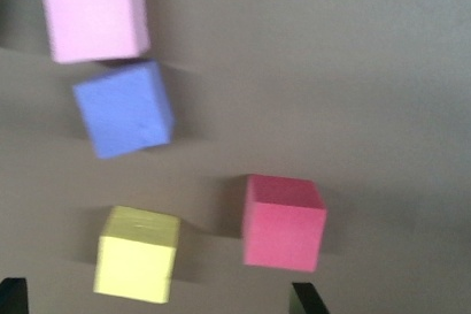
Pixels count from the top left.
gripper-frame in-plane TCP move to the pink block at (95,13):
57 millimeters left / 137 millimeters up
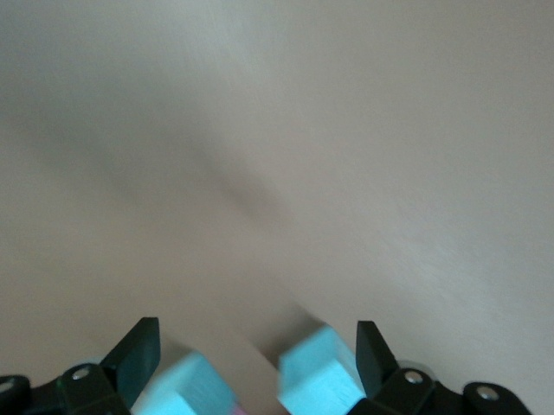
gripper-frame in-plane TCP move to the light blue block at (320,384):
42 millimeters right / 82 millimeters down
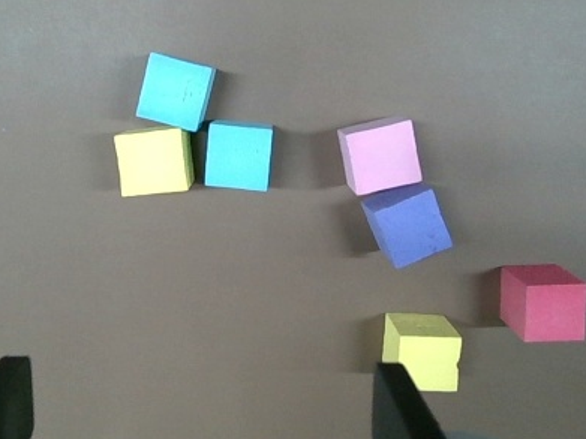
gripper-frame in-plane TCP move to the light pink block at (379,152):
141 millimeters right / 48 millimeters up
